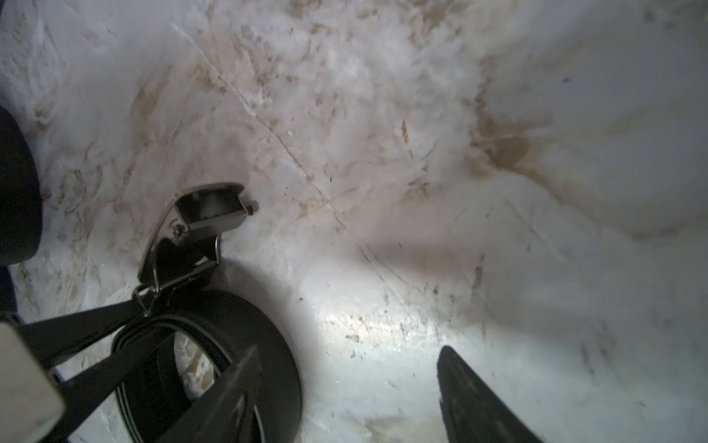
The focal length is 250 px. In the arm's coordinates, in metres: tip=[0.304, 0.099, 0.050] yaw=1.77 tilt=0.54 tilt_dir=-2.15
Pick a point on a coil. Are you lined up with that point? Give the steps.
Coil: at (275, 345)
Spot straight below the gripper: (378, 318)
Gap right in the image: about -0.061 m
Gap up in the image: about -0.023 m
Image right, in the arm's axes = (cos(yaw), sin(yaw)) = (cos(1.77), sin(1.77)) = (-0.198, 0.980)
Image up, in the arm's axes = (-sin(yaw), cos(yaw)) = (-0.980, -0.198)
Move = gap right * image right + gap up * image up = -0.061 * (-0.198, 0.980) + (-0.023) * (-0.980, -0.198) = (0.035, -0.055) m
Target = tip + move = (0.304, 0.099) + (0.035, -0.055) = (0.339, 0.044) m
Length of the move = sqrt(0.035^2 + (-0.055)^2) = 0.065 m
Lined up (within 0.02 m)? 0.065 >= 0.02, so no
